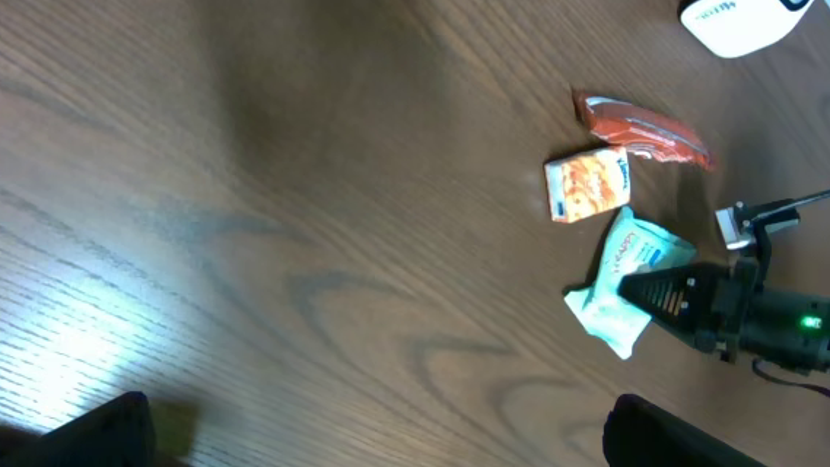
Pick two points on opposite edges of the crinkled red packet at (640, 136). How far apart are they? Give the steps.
Physical size: about 4.2 cm
Endpoints: (634, 154), (649, 111)
Size in the image = sqrt((649 - 634)^2 + (154 - 111)^2) = 46 px
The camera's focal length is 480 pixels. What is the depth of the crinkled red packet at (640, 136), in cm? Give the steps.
Depth = focal length * physical size / size in the image = 480 * 4.2 / 46 = 43.8 cm
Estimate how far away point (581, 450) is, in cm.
48.0
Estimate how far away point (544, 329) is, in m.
0.444
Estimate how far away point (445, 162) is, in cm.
38.5
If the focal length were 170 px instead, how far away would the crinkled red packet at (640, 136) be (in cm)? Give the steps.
Depth = focal length * physical size / size in the image = 170 * 4.2 / 46 = 15.5 cm
